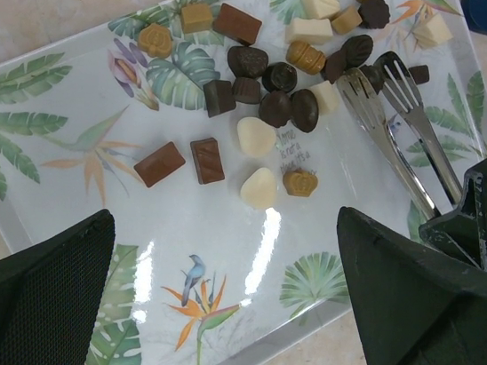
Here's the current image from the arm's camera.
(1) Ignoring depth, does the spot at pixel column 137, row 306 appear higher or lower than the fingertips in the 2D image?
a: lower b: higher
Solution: a
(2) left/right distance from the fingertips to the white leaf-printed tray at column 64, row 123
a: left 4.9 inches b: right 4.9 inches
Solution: a
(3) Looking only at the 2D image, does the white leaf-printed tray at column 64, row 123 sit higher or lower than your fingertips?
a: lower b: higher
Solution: b
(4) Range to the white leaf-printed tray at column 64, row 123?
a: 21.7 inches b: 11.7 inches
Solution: b
